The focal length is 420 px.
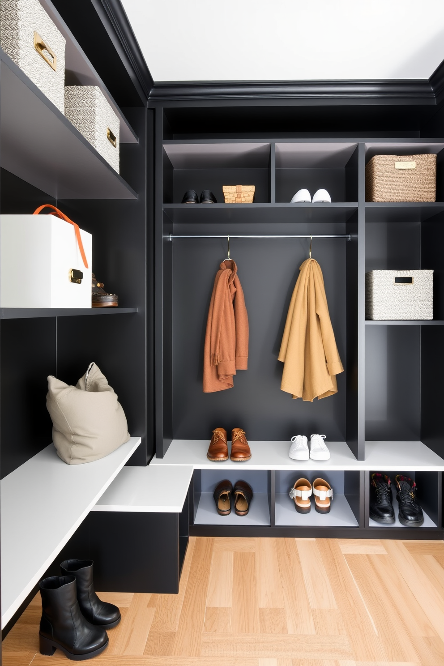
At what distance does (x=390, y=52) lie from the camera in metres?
1.90

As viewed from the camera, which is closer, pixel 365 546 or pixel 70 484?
pixel 70 484

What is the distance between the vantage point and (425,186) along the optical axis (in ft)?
7.25

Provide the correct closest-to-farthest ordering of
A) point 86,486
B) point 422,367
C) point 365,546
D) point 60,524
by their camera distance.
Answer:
point 60,524 < point 86,486 < point 365,546 < point 422,367

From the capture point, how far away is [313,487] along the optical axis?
2430mm

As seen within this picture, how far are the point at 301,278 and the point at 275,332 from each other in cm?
38

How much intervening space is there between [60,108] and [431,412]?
2.36 metres

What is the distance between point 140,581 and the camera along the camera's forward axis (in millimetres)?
1804

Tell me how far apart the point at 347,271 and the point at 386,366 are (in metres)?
0.63

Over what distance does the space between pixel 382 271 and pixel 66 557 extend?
209 centimetres

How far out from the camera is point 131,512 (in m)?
1.79

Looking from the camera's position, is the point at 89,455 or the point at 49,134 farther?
the point at 89,455

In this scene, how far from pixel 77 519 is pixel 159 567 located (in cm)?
71

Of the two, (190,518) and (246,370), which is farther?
(246,370)

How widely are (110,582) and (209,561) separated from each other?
476mm

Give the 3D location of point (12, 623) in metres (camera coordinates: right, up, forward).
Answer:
(-0.82, -1.14, 1.63)

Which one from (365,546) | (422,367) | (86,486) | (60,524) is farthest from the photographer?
(422,367)

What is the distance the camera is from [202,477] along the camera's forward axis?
2615 mm

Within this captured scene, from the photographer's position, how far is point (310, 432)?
2.60 metres

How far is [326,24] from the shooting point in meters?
1.73

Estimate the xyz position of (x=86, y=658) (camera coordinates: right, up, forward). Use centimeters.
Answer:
(-47, -113, 145)

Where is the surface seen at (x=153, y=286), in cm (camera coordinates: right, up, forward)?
(-37, 25, 223)

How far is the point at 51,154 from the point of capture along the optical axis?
4.93 ft
